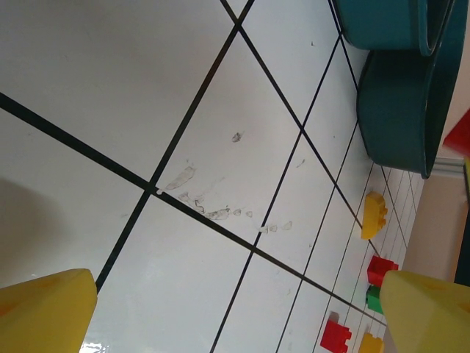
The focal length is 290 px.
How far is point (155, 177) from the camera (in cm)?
13.3
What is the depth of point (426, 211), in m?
0.817
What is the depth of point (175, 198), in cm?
14.4
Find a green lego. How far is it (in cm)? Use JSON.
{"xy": [372, 301], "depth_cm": 48.0}
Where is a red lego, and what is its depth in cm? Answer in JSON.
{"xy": [335, 337], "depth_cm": 34.2}
